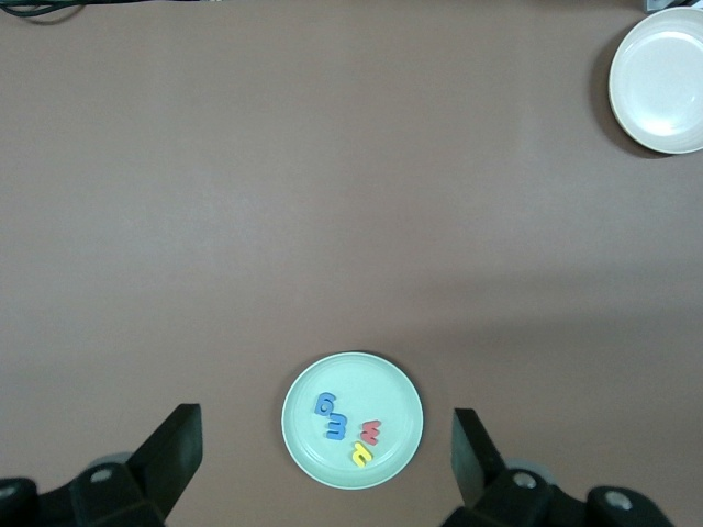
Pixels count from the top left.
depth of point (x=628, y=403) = 0.635 m.
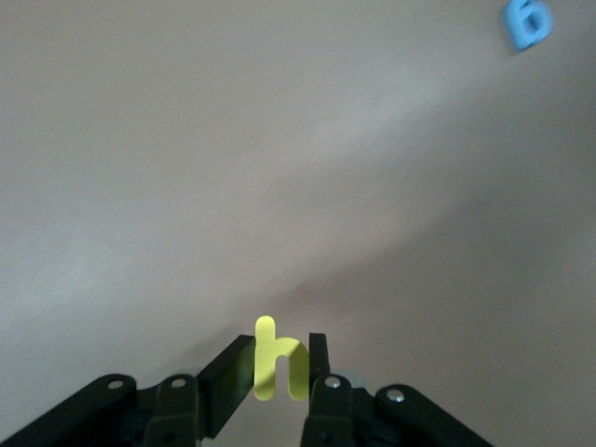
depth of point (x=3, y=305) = 0.204 m.
